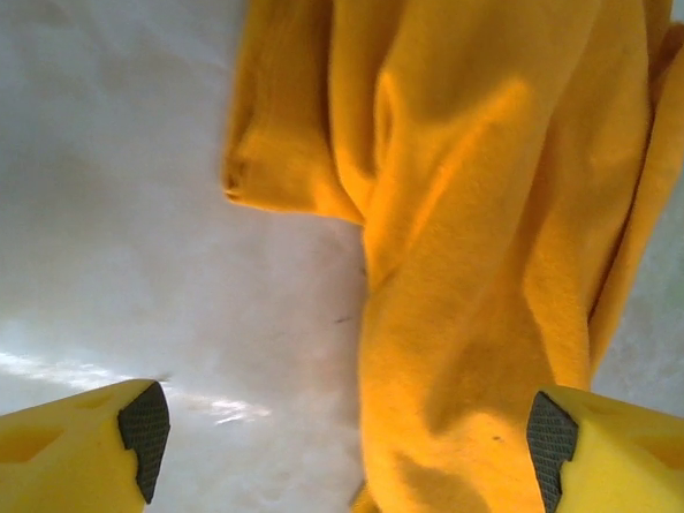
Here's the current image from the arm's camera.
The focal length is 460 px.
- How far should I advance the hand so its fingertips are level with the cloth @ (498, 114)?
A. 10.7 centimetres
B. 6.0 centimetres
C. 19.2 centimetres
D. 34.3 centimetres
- B. 6.0 centimetres
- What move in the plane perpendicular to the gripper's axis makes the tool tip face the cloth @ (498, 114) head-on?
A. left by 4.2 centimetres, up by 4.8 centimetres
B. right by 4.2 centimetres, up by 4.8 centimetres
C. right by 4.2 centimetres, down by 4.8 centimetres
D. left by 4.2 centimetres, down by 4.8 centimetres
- B. right by 4.2 centimetres, up by 4.8 centimetres
